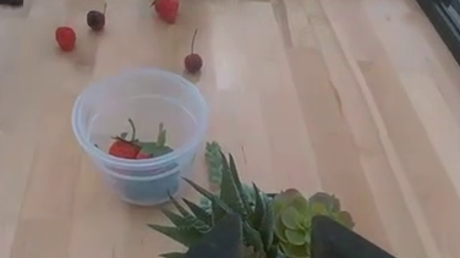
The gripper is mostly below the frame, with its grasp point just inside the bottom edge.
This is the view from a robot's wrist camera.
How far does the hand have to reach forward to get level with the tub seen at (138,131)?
272 millimeters
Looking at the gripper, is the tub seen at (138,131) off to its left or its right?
left
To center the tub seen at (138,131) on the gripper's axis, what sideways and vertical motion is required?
105 millimeters left, 35 millimeters down
